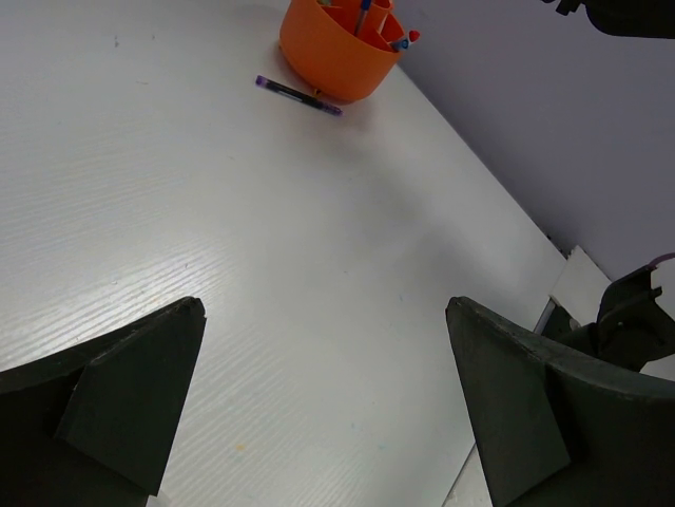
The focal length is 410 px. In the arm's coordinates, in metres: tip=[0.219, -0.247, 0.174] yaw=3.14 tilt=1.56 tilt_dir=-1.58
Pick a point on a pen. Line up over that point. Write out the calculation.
Pen: at (275, 87)
Going straight down, the gripper lands at: (206, 423)
Offset right in the image ≈ 0.001 m
Offset up in the image ≈ 0.373 m
Image right, in the arm's axes = (cos(yaw), sin(yaw)) = (cos(3.14), sin(3.14)) = (-1.000, 0.002)
Image up, in the arm's axes = (-sin(yaw), cos(yaw)) = (-0.002, -1.000)
Move = offset right × image right + offset up × image up = 0.001 × (-1.000, 0.002) + 0.373 × (-0.002, -1.000) = (-0.002, -0.373) m
Target = tip + move = (0.219, -0.247) + (-0.002, -0.373) = (0.217, -0.620) m
Length of the move = √((-0.002)² + (-0.373)²) = 0.373 m
Lined up before the move (within 0.02 m)? 0.373 ≥ 0.02, so no
